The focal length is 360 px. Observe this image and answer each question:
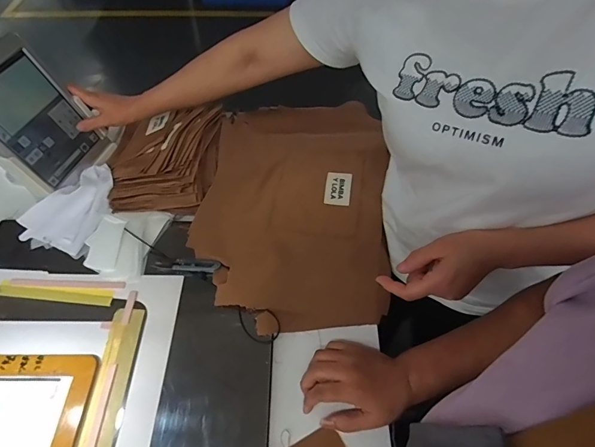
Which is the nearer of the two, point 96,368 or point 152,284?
point 96,368

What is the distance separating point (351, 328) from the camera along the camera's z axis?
0.525 meters

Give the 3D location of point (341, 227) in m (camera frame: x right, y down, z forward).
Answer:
(0.070, 0.007, 0.573)

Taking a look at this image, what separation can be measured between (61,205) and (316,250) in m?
0.408

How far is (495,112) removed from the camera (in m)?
0.315

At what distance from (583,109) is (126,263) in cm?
56.8

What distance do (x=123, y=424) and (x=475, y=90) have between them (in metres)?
0.528

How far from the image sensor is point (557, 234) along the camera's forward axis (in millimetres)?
371

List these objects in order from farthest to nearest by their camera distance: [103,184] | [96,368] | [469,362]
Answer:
[103,184]
[96,368]
[469,362]

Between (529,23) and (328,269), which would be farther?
(328,269)

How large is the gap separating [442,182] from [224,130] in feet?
1.340

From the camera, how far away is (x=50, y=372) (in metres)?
0.461

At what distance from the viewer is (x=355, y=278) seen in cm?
55.3

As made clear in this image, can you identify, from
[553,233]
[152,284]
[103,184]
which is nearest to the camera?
[553,233]

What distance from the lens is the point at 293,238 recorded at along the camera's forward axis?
0.568 m

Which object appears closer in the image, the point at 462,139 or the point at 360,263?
the point at 462,139

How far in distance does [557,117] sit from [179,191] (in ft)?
1.597

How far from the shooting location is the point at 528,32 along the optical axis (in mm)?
292

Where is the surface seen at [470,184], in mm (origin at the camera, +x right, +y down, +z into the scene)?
(175, -39, 366)

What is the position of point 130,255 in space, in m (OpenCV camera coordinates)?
(-0.254, 0.049, 0.554)

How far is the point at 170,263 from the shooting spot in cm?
55.0

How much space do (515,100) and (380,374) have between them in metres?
0.330

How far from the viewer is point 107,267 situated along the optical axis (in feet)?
1.797
